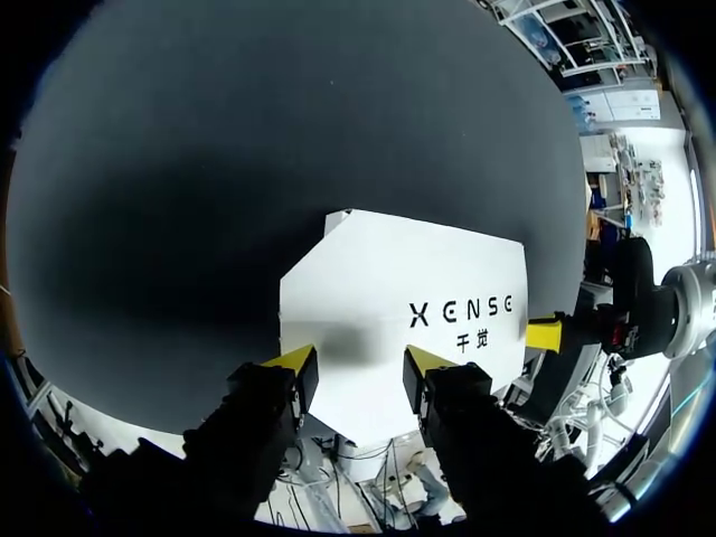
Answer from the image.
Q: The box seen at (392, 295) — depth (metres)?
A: Approx. 0.138 m.
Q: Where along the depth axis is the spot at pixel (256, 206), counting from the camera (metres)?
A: Approx. 0.147 m.
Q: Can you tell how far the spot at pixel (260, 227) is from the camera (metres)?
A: Approx. 0.150 m.
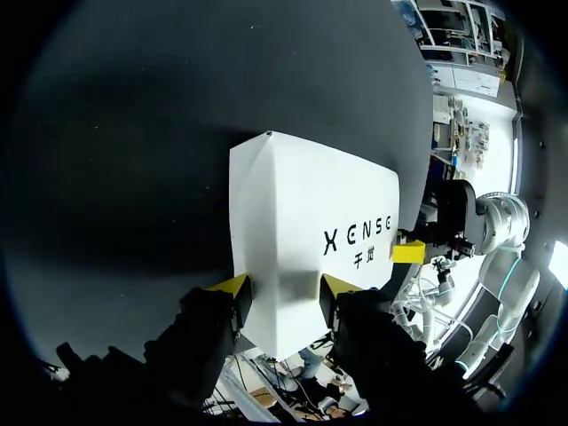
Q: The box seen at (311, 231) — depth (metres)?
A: Approx. 0.110 m.
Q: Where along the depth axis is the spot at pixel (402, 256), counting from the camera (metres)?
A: Approx. 0.229 m.
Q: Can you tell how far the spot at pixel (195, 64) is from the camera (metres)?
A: Approx. 0.077 m.
